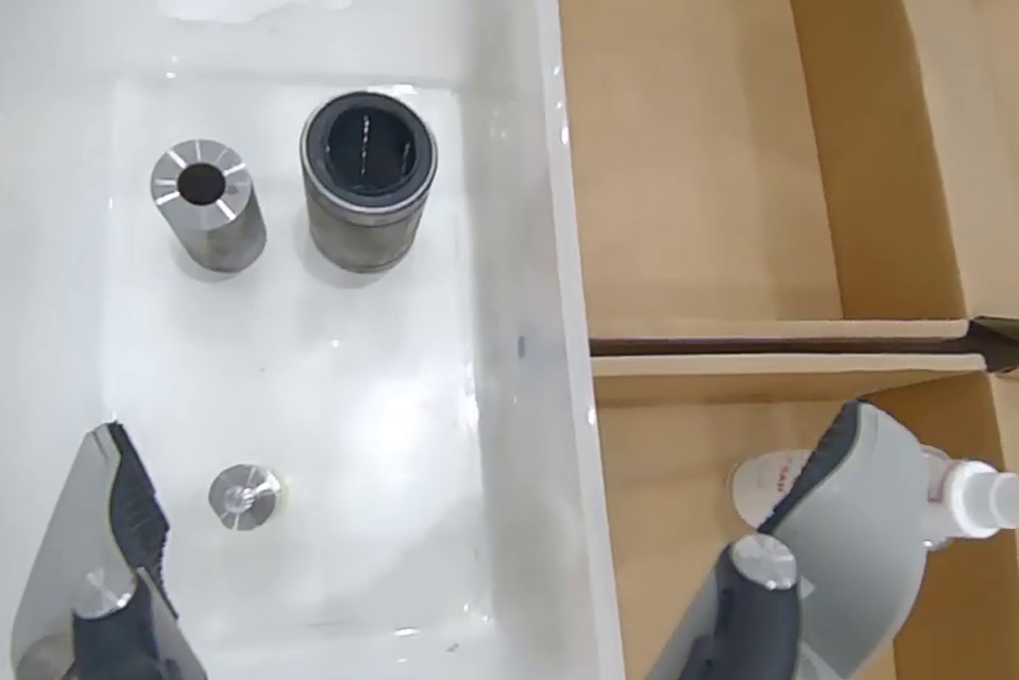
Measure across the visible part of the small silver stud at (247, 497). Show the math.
True size ≈ 2.6 cm
Opposite edges: (221, 471), (269, 519)
Size in pixels = √((269 − 221)² + (519 − 471)²) = 68 px
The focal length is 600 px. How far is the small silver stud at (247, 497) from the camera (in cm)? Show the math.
Depth = focal length × true size ÷ size in pixels = 600 × 2.6 ÷ 68 = 22.9 cm
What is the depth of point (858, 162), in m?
0.318
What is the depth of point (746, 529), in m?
0.302
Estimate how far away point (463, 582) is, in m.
0.277
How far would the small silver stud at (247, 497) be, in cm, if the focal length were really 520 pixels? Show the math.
Depth = focal length × true size ÷ size in pixels = 520 × 2.6 ÷ 68 = 19.9 cm
